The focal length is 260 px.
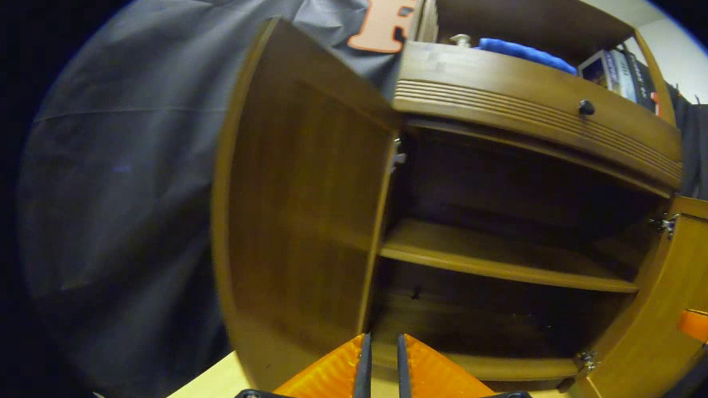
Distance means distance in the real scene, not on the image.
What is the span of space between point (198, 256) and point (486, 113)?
0.685 metres

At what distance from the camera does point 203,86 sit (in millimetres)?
453

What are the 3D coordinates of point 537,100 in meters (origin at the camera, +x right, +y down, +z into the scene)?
(0.241, -0.163, 0.258)

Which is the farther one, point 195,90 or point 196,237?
point 196,237

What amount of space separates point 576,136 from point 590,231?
0.408 m

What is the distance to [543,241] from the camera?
52.9cm

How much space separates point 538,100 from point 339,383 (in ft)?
1.295

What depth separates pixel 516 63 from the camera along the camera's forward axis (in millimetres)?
260

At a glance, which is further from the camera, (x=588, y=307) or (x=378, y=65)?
(x=378, y=65)

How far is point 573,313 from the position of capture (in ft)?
1.366

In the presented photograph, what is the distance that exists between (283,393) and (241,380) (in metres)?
0.469

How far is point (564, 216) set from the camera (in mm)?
503

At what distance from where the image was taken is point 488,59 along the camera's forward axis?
0.901 feet

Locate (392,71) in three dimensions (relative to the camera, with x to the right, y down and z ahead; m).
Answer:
(0.102, -0.446, 0.688)

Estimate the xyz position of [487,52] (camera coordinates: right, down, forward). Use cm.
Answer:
(17.8, -24.8, 27.4)

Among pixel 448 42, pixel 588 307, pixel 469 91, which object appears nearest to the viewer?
pixel 469 91

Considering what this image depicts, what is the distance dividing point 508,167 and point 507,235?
0.665ft

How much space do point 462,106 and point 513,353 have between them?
604mm

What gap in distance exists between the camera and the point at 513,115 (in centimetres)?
27.5

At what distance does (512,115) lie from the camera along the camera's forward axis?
275 mm

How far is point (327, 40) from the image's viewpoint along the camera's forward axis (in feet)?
2.267

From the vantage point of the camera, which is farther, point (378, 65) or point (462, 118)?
point (378, 65)

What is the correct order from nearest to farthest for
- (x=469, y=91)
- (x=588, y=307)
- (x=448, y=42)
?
(x=469, y=91) < (x=588, y=307) < (x=448, y=42)
